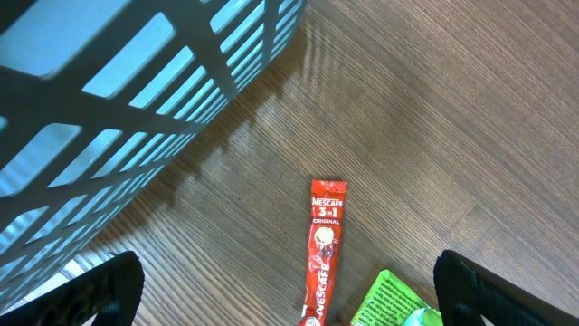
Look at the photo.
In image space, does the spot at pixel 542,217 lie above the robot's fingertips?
yes
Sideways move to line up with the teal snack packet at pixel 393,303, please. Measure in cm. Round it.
10 centimetres right
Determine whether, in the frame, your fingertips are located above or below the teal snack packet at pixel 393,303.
above
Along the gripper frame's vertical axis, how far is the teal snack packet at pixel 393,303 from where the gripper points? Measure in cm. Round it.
17 centimetres down
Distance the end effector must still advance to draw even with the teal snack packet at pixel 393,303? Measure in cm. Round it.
~12 centimetres
